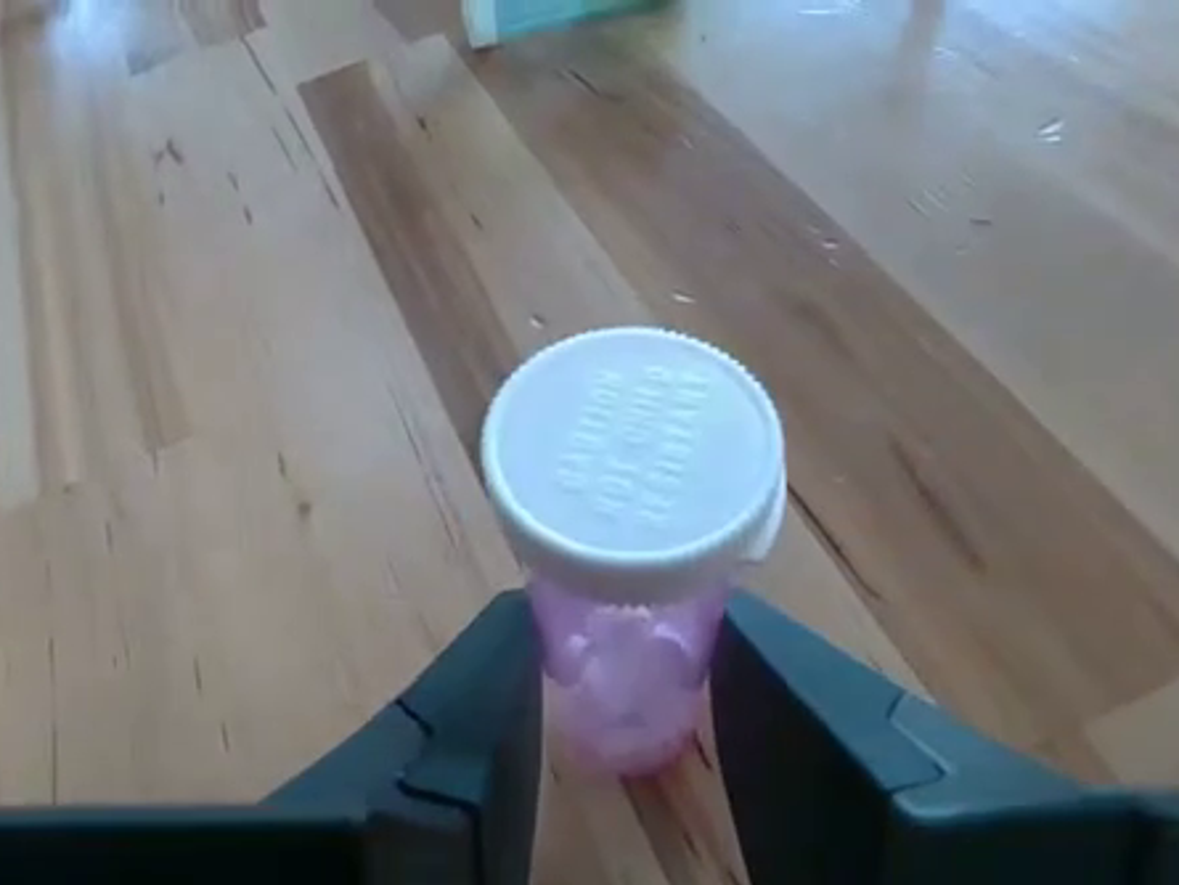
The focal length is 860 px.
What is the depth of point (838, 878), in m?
0.07
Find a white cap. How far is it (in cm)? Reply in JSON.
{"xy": [629, 446], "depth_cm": 7.3}
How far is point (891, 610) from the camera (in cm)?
12.4
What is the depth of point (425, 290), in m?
0.18
